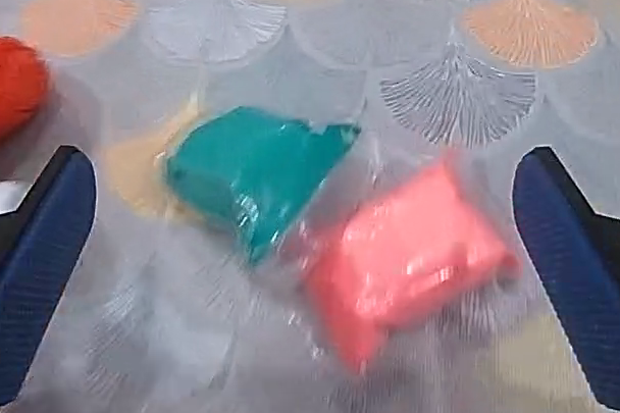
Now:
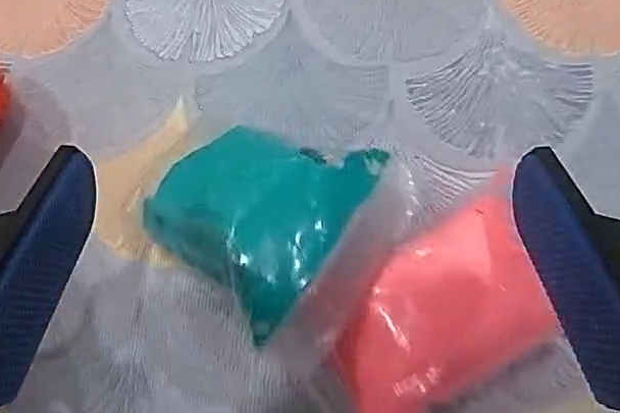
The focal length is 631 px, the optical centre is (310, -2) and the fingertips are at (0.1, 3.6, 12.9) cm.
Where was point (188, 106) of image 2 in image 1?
[201, 98]
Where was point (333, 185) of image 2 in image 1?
[317, 144]
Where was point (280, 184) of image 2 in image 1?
[277, 142]
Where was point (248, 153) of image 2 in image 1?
[251, 123]
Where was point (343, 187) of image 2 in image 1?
[324, 146]
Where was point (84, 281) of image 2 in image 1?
[105, 234]
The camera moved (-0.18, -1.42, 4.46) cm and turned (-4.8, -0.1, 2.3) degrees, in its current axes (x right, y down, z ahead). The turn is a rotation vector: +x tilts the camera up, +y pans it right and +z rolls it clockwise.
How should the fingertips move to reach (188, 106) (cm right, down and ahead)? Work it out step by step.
Match in image 1: (201, 98)
Lens distortion: small
Without the rotation = (201, 98) rotated by (4.8, 0.1, -2.3) degrees = (206, 49)
Parallax in y = 49 - 106 = -57 px
Pixels from centre = 49 - (-2) = 51 px
Depth = (focal length * move down - pixels from centre * move ahead) / parallax = (631 * (-1.42) - 51 * 4.46) / (-57) = (-896.02 - 227.46) / (-57) = -1123.48 / (-57) = 19.7 cm
Right of the camera = (x - centre x) * depth / focal length = (188 - 310) * 19.7 / 631 = -3.8 cm
Down from the camera = (y - centre y) * depth / focal length = (106 - (-2)) * 19.7 / 631 = 3.4 cm
From the fingertips = (right, down, depth) - fingertips = (-3.8, 3.4, 19.7) - (0.1, 3.6, 12.9) = (-3.9, -0.2, 6.8) cm
If I closed now, would that point be between the fingertips? no
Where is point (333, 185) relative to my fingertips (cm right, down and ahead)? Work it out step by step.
Match in image 1: (317, 144)
Lens distortion: small
Without the rotation = (317, 144) rotated by (4.8, 0.1, -2.3) degrees = (323, 89)
Parallax in y = 89 - 185 = -96 px
Pixels from centre = 89 - (-2) = 91 px
Depth = (focal length * move down - pixels from centre * move ahead) / parallax = (631 * (-1.42) - 91 * 4.46) / (-96) = (-896.02 - 405.86) / (-96) = -1301.88 / (-96) = 13.6 cm
Right of the camera = (x - centre x) * depth / focal length = (333 - 310) * 13.6 / 631 = 0.5 cm
Down from the camera = (y - centre y) * depth / focal length = (185 - (-2)) * 13.6 / 631 = 4.0 cm
From the fingertips = (right, down, depth) - fingertips = (0.5, 4.0, 13.6) - (0.1, 3.6, 12.9) = (0.4, 0.4, 0.7) cm
If I closed now, would that point be between the fingertips? yes
